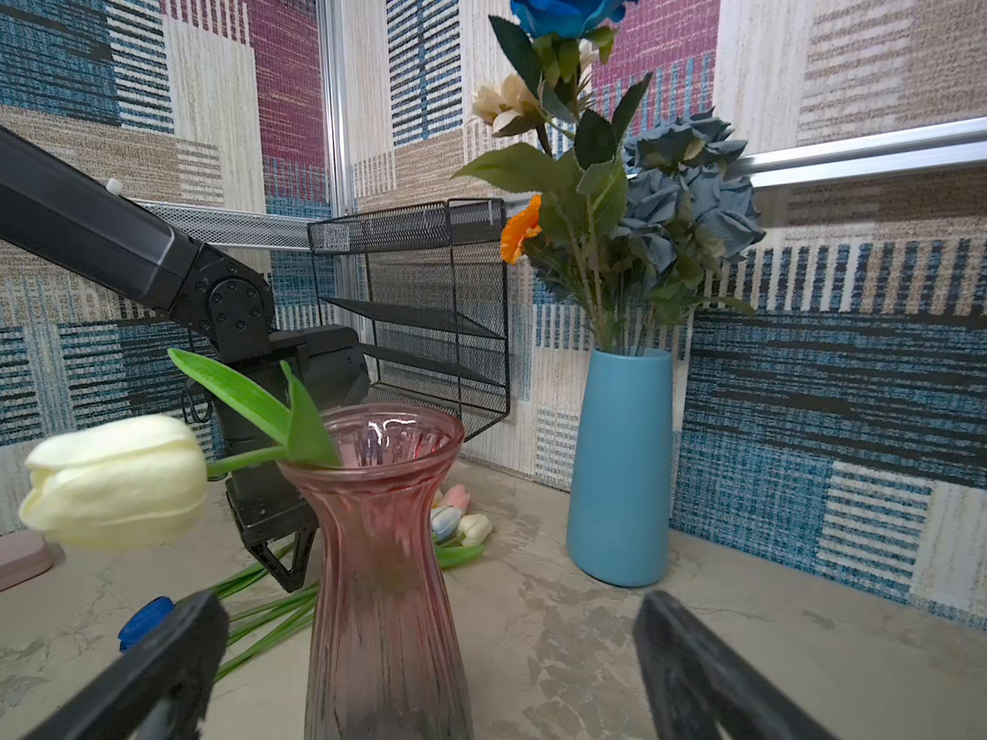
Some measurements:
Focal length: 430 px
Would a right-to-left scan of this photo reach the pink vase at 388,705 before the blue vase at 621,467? no
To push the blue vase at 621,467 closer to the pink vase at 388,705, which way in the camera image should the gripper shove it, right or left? left
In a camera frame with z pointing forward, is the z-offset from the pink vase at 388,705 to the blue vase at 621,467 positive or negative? positive
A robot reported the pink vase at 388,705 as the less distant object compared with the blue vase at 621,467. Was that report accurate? yes
